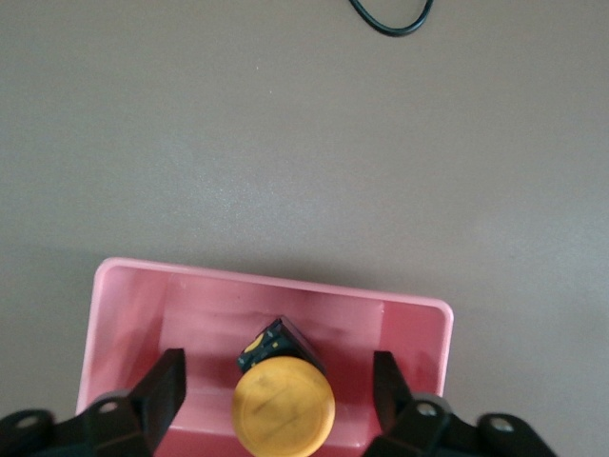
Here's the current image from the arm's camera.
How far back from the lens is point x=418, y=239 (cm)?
22.4 centimeters.
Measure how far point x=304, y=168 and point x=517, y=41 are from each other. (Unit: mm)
159 millimeters.
